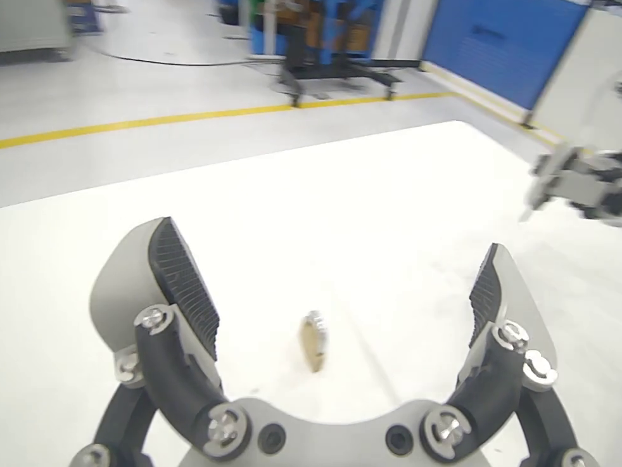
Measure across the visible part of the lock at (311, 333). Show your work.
Physical span ~ 5.4 cm
Edges: (307, 314), (321, 369)
Apparent span = sqrt((321 - 307)**2 + (369 - 314)**2) = 57 px
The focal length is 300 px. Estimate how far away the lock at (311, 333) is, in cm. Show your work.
Distance = focal length * physical span / apparent span = 300 * 5.4 / 57 = 28.4 cm
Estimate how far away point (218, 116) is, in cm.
193.7
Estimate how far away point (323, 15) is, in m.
2.359
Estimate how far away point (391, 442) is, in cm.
6.2
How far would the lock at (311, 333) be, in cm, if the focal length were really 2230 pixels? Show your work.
Distance = focal length * physical span / apparent span = 2230 * 5.4 / 57 = 211.3 cm
